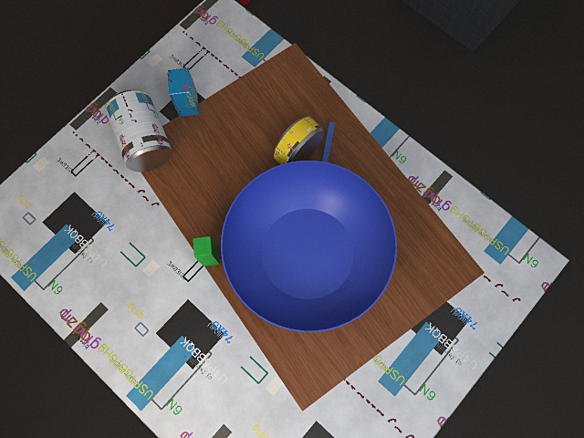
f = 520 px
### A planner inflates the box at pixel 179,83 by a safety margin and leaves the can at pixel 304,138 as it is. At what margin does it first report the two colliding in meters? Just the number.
0.154

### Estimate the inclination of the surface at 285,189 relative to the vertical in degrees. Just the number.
45

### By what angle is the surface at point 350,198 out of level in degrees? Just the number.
47

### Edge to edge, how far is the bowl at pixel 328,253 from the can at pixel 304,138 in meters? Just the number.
0.010

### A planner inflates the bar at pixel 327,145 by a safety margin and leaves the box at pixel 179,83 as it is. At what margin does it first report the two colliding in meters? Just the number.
0.217

